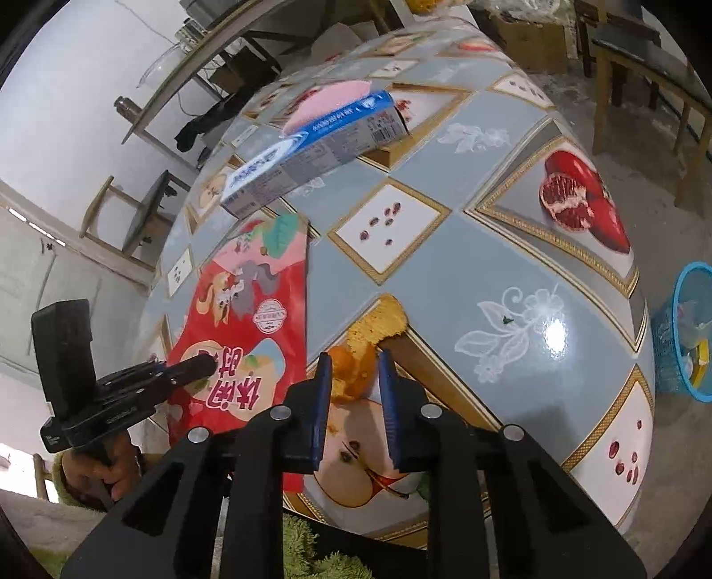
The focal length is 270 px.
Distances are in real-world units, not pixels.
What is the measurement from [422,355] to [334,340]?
0.187 feet

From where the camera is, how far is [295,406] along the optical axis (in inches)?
3.25

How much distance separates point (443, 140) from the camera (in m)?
0.188

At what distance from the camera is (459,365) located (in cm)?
12.7

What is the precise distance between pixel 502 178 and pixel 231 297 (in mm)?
227

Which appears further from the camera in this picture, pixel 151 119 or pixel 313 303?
pixel 151 119

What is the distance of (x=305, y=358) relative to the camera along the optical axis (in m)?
0.174

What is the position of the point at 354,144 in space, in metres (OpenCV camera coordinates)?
(0.002, -0.133, 0.218)

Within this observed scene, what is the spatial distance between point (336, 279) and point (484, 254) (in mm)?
98

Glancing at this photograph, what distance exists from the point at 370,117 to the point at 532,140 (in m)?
0.131

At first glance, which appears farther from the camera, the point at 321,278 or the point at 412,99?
the point at 412,99

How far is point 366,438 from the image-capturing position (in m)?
0.136

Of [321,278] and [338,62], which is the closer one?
[321,278]

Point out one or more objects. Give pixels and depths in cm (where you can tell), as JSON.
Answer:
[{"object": "blue mesh bin", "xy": [685, 329]}, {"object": "toothpaste box", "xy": [311, 151], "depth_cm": 22.2}, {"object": "orange peel", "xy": [356, 361], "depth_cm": 14.8}]

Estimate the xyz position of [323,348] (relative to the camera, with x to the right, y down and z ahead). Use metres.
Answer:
(-0.019, 0.034, 0.171)

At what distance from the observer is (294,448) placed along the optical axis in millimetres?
66

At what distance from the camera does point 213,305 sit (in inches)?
8.91

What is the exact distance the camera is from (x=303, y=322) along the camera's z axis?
184 mm
